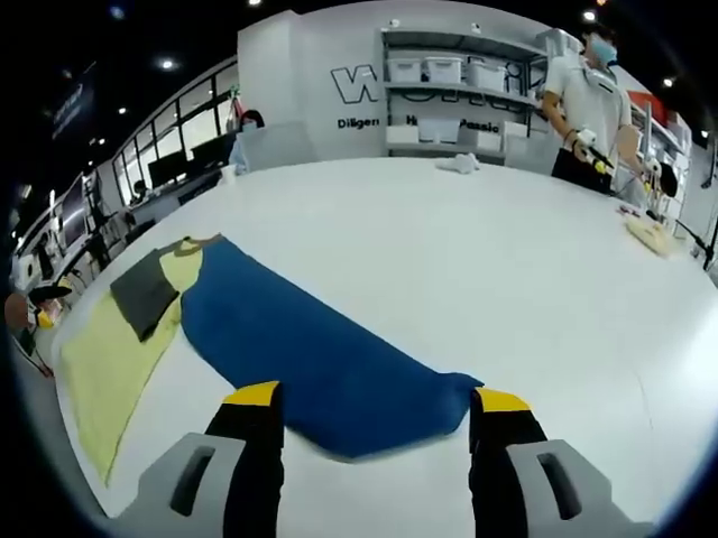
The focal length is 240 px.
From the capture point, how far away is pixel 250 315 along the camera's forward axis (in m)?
0.21

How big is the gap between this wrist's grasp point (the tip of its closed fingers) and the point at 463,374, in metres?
0.06

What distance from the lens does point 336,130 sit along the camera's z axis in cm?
219.7

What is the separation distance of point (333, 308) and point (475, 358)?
0.13 metres

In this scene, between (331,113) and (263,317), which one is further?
(331,113)

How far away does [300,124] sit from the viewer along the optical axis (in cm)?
118.3

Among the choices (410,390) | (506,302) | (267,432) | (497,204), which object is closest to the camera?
(267,432)

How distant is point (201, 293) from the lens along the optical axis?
0.24 meters

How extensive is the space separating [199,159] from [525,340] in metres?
4.24

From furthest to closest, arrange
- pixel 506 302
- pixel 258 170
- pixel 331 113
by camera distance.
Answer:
pixel 331 113 > pixel 258 170 > pixel 506 302

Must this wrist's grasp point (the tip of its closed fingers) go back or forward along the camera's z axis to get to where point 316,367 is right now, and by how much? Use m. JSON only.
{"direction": "forward", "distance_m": 0.041}

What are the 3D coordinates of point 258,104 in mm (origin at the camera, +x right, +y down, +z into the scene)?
(-1262, -1948, 1862)

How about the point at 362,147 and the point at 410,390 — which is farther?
the point at 362,147

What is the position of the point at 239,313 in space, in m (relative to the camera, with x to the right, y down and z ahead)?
(-0.138, 0.034, 0.217)

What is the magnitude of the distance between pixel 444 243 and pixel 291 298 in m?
0.20

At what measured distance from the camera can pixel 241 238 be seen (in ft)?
1.21

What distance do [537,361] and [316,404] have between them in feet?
0.58

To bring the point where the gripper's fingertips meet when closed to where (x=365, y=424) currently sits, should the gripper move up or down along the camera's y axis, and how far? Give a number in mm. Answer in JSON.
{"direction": "down", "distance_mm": 35}

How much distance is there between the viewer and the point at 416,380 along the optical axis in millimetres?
154

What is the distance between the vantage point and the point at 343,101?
198.5 cm

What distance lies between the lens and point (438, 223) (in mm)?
355

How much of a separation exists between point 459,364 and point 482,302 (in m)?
0.08

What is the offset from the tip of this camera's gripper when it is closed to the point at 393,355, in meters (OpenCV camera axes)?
(0.005, 0.002, 0.047)

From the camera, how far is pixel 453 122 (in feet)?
5.66

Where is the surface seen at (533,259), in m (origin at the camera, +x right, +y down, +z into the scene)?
(0.217, -0.028, 0.266)

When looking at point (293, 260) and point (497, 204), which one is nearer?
point (293, 260)

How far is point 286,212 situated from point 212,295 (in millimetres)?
254
